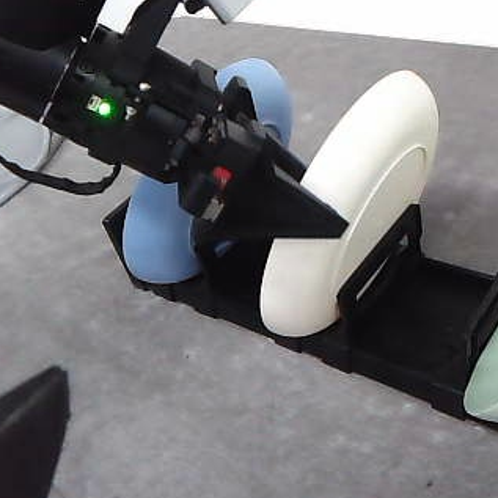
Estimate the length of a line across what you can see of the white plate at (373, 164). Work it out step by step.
Physical size ≈ 19.0 cm
Opposite edges: (265, 325), (428, 86)
Size in the image = sqrt((428 - 265)^2 + (325 - 86)^2) = 289 px
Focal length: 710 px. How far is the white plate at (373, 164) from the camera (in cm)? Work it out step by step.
Distance = focal length * physical size / size in the image = 710 * 19.0 / 289 = 46.7 cm
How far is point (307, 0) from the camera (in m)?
0.973
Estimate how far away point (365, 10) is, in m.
0.927
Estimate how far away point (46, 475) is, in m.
0.114
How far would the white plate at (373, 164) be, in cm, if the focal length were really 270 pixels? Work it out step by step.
Distance = focal length * physical size / size in the image = 270 * 19.0 / 289 = 17.8 cm
